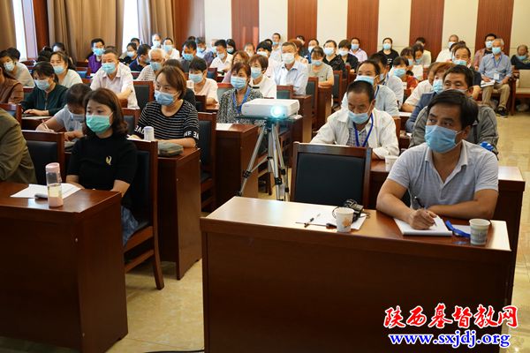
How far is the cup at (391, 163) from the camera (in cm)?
326.2
